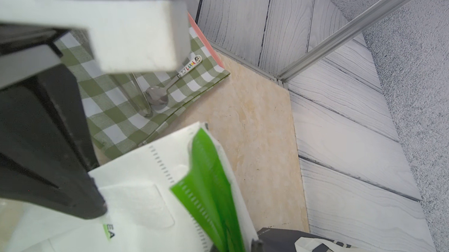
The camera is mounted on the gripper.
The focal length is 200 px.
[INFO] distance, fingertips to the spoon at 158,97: 30.6 cm
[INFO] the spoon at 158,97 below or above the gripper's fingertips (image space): above
